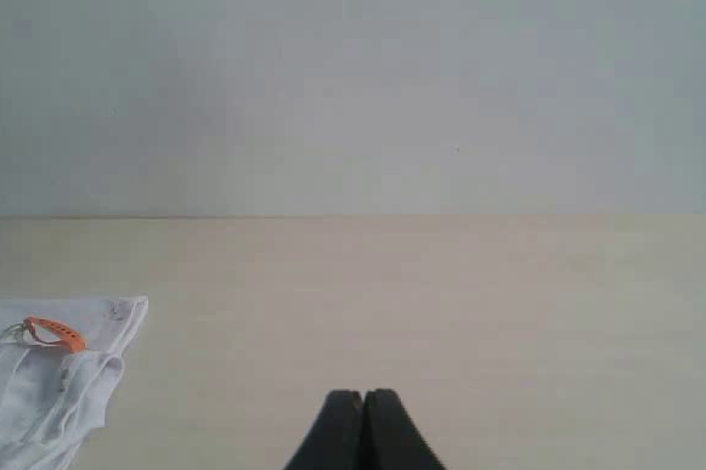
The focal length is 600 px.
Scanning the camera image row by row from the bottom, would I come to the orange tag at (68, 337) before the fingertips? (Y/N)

N.

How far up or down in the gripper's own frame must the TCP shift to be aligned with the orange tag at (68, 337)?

Down: 12.8 centimetres.

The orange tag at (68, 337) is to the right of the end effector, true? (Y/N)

N.

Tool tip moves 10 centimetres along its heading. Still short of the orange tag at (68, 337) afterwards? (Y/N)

Y.

